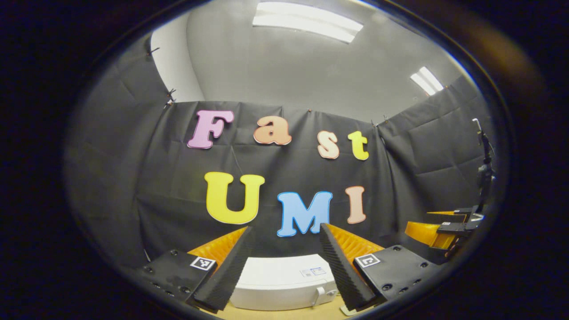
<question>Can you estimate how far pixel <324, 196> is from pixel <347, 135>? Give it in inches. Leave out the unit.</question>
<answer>25.4</answer>
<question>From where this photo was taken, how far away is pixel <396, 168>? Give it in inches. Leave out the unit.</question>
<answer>35.6</answer>
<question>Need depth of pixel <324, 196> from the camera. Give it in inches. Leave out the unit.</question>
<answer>33.2</answer>
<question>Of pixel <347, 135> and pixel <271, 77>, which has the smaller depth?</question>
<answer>pixel <347, 135></answer>
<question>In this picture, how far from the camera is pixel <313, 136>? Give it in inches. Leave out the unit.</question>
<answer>40.0</answer>
